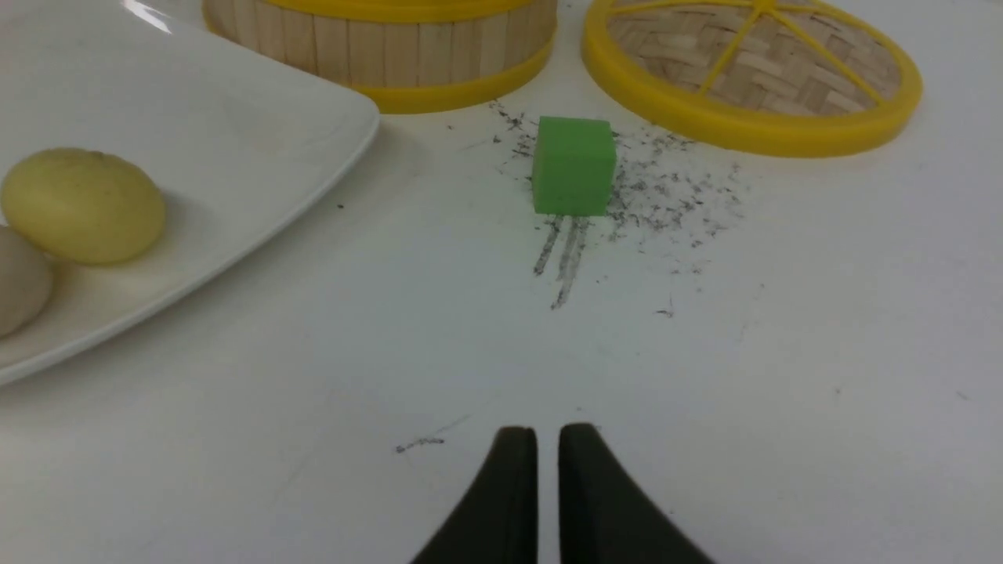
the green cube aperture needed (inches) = 1.5
